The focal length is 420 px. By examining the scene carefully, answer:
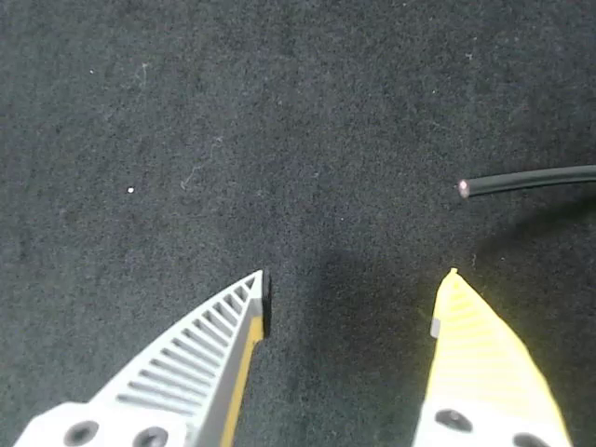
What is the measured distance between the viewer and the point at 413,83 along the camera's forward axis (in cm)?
15.2

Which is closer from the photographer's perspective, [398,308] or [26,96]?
[398,308]

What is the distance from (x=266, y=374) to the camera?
14.4cm

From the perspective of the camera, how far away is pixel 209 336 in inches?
3.82

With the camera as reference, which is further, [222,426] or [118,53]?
[118,53]

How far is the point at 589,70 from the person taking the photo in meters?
0.151

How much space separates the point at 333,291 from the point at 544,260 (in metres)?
0.072

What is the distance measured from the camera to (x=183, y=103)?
158 millimetres

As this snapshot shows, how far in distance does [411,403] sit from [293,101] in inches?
4.43

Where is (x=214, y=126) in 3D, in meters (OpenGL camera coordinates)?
(-0.030, 0.036, -0.156)

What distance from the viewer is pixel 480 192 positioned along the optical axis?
14.5cm

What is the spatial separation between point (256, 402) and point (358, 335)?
41 millimetres

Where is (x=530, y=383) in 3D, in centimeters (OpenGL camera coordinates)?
(4.2, -2.9, -7.6)

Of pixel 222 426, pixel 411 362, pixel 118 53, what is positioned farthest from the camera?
pixel 118 53

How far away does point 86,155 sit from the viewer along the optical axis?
0.522ft

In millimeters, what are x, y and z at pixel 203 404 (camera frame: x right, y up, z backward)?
(-18, -35, -80)

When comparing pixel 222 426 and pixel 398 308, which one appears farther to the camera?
pixel 398 308

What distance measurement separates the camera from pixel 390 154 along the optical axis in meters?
0.150

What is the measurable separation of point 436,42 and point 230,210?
0.317 ft

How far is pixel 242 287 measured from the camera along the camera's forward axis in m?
0.115

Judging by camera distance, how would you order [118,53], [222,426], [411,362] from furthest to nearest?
[118,53], [411,362], [222,426]

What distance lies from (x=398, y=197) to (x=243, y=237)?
2.23 inches

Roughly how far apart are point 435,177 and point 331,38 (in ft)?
0.210
